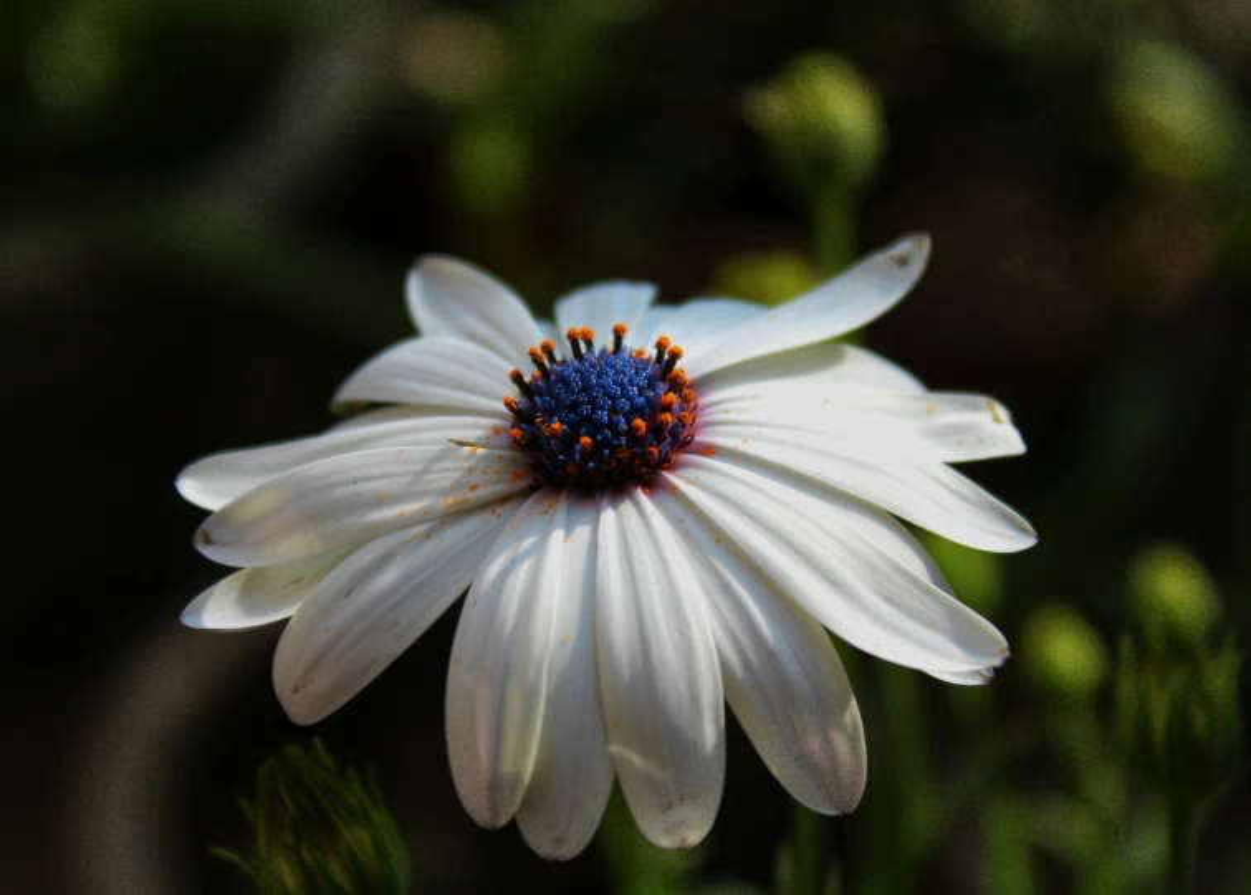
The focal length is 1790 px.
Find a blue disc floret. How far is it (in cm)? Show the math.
Location: (601, 411)
Opposite edges: (513, 424), (697, 397)
Size in pixels = √((697 − 513)² + (424 − 397)²) = 186 px
Physical size ≈ 1.4 cm
Distance from the camera = focal length × physical size ÷ size in pixels = 1790 × 1.4 ÷ 186 = 13.5 cm
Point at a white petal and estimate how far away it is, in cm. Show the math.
Location: (570, 710)
Opposite edges: (560, 859), (583, 498)
Size in pixels = √((583 − 560)² + (859 − 498)²) = 362 px
Physical size ≈ 2.4 cm
Distance from the camera = focal length × physical size ÷ size in pixels = 1790 × 2.4 ÷ 362 = 11.9 cm
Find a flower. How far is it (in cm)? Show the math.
Location: (623, 540)
Opposite edges: (206, 553), (1020, 520)
Size in pixels = √((1020 − 206)² + (553 − 520)²) = 815 px
Physical size ≈ 5.8 cm
Distance from the camera = focal length × physical size ÷ size in pixels = 1790 × 5.8 ÷ 815 = 12.7 cm
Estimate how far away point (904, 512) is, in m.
0.127
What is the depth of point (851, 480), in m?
0.129
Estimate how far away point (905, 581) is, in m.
0.124
